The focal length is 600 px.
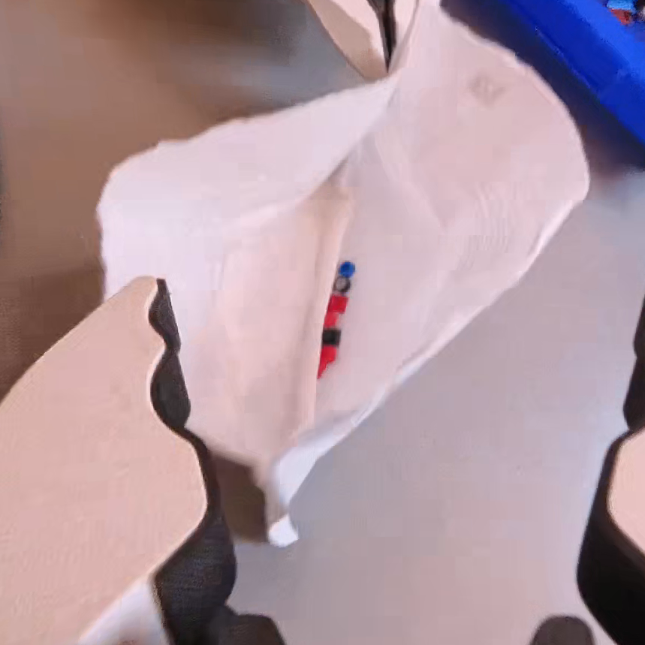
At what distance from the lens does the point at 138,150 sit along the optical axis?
0.294 metres

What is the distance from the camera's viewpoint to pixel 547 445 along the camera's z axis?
25.6 cm

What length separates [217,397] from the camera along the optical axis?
0.610 feet

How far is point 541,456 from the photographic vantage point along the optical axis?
0.254 meters

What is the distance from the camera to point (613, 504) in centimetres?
6.9

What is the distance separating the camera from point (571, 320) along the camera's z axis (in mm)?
270

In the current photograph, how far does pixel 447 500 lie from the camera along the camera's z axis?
9.86 inches

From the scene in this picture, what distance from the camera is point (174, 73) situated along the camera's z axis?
0.305 m
